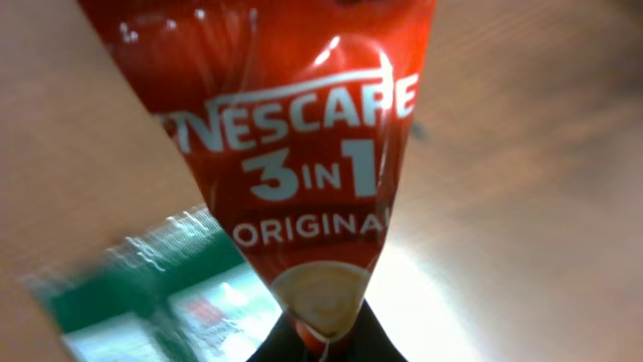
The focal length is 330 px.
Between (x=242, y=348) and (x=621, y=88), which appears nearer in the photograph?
(x=242, y=348)

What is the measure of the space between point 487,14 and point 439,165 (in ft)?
0.33

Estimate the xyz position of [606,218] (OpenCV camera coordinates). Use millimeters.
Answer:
(221, 29, 253)

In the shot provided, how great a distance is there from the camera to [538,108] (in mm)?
227

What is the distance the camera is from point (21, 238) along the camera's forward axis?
0.19 metres

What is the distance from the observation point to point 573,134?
23.5 cm

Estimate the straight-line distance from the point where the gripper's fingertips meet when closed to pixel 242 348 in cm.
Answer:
14.6

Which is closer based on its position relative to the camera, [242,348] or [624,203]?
[242,348]

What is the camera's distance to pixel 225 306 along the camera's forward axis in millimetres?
206

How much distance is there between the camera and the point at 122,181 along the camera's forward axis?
0.634 ft

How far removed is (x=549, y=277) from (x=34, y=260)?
0.36 meters

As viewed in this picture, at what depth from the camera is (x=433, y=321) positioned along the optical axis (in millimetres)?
245

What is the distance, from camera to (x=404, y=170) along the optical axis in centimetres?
21.9

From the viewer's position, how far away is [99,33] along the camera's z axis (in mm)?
178

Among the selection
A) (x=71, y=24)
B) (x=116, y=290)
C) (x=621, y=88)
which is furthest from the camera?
(x=621, y=88)

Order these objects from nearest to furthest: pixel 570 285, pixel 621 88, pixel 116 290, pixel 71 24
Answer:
1. pixel 71 24
2. pixel 116 290
3. pixel 621 88
4. pixel 570 285

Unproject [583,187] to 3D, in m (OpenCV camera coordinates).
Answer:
(0.196, 0.005, 0.244)

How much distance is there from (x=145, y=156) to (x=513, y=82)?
243 mm

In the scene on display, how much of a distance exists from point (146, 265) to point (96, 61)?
4.79 inches

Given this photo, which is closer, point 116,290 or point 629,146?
point 116,290

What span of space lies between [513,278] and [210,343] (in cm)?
22.4

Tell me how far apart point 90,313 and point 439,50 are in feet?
0.90

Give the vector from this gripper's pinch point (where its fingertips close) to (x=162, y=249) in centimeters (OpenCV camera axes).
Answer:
(-9.9, 0.9, 10.6)

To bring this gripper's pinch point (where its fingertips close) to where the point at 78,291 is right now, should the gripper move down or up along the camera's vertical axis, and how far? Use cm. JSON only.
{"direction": "down", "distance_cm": 3.4}

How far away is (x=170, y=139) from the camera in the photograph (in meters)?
0.19

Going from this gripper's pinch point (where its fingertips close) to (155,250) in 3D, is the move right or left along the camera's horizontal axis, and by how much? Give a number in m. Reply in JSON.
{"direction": "left", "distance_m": 0.103}

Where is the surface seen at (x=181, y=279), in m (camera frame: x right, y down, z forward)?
(-0.089, 0.061, 0.202)
